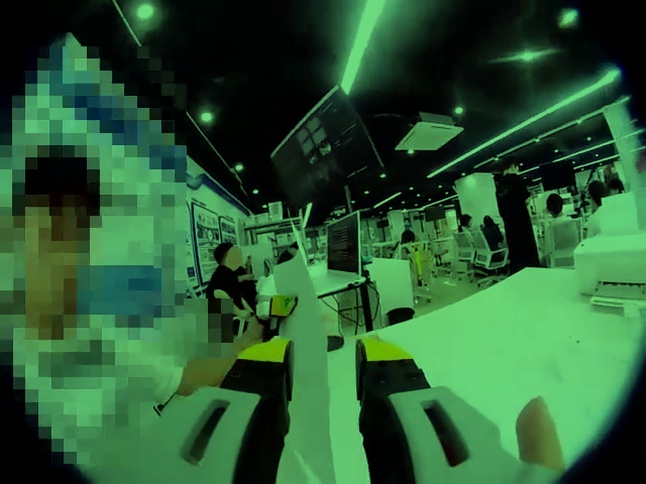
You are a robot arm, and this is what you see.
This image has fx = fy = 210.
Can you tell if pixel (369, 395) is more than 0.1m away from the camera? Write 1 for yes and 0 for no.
0
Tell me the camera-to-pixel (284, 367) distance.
0.08m
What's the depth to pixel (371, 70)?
1.74m
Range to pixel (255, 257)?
4.44m
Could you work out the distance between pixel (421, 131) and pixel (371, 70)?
1.26m
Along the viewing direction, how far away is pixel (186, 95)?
1.55m
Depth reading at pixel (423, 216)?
5.00m
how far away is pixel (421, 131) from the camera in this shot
2.58m
